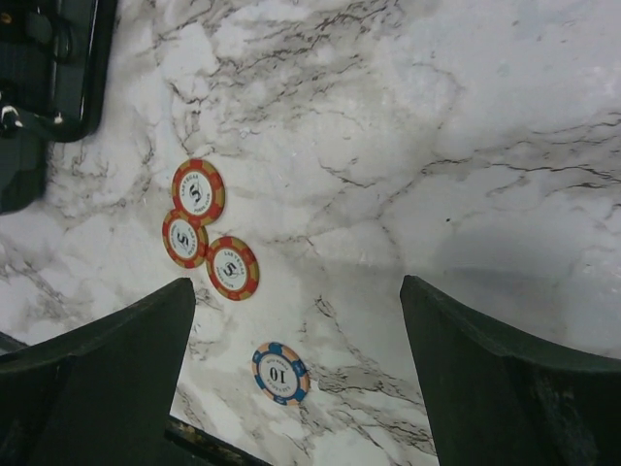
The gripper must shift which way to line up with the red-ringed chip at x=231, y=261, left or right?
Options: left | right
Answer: left
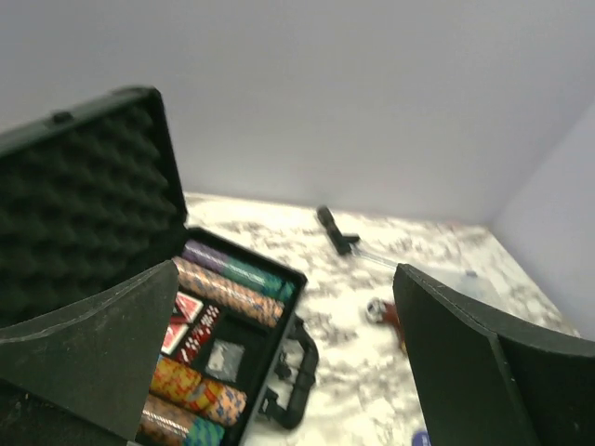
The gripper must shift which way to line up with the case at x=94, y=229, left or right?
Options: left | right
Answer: left
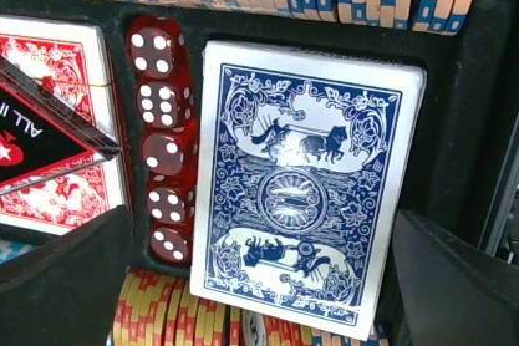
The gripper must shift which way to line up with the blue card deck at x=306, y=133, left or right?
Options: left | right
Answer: right
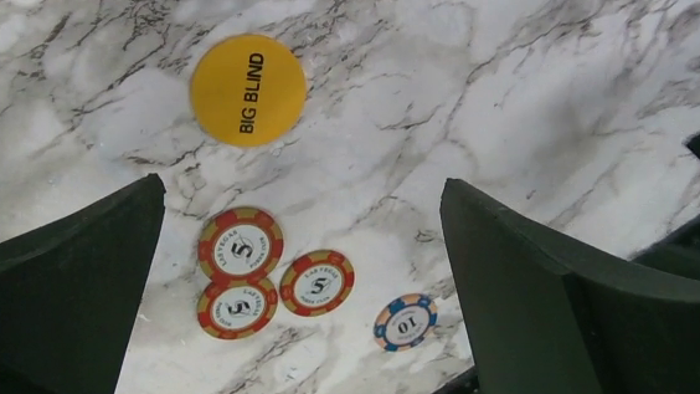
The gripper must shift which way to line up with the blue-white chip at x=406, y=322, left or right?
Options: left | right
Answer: right
